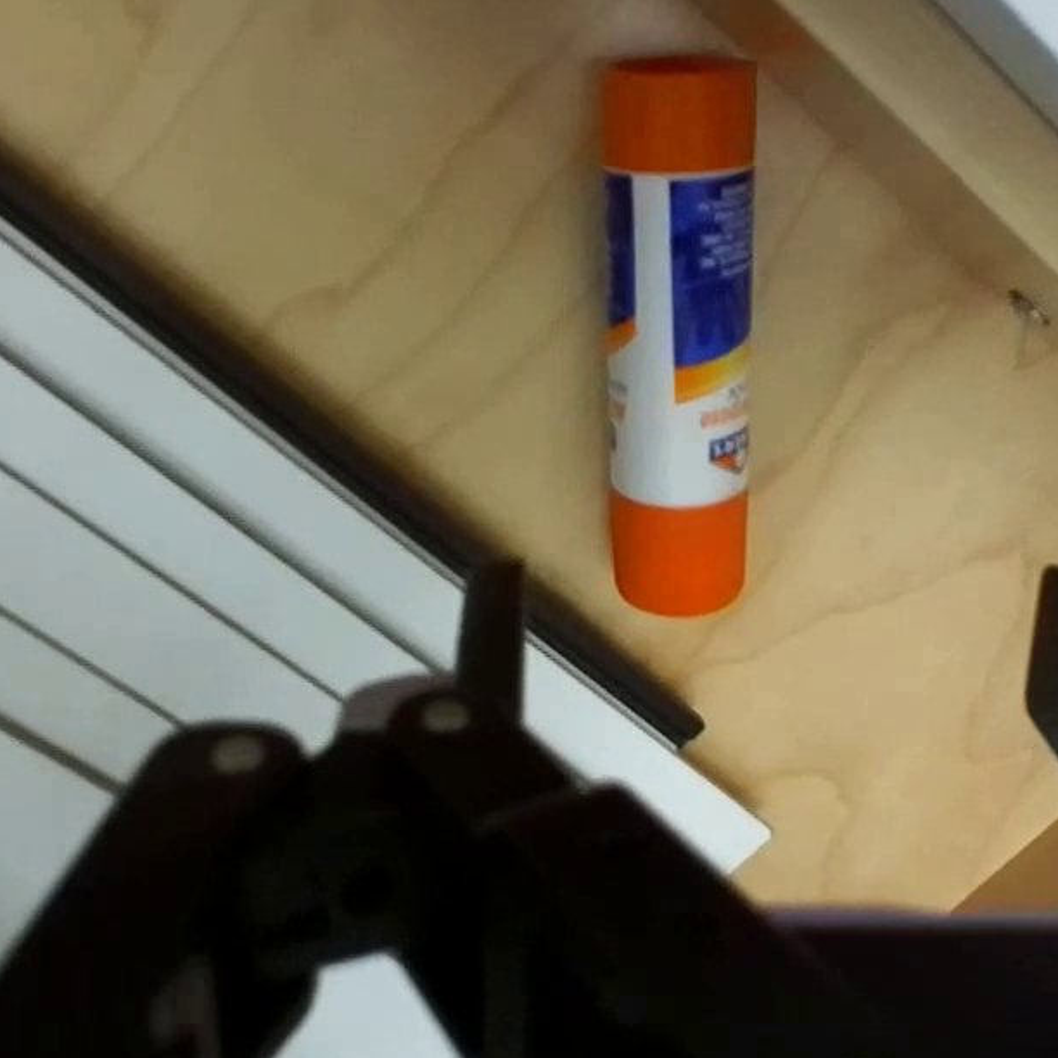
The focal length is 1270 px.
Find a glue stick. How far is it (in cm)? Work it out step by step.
Pixel: (678, 336)
Edges: (675, 56), (675, 618)
Span in pixels = 618 − 56 = 562 px
True span ≈ 10.6 cm
Depth = focal length × true span ÷ span in pixels = 1270 × 10.6 ÷ 562 = 24.0 cm
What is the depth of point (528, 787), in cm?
10.8
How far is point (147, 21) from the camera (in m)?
0.22
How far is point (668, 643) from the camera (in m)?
0.28
